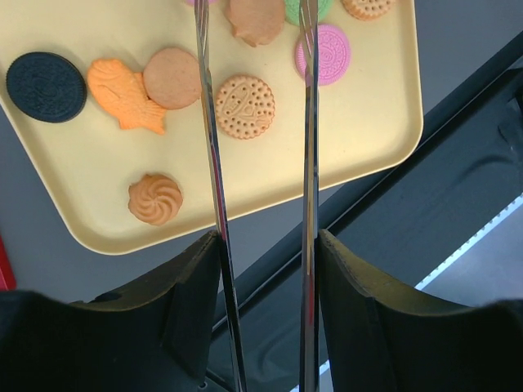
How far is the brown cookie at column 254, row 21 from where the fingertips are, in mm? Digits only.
163
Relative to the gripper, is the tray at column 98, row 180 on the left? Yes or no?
yes
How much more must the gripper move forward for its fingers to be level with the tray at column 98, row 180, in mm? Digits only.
87
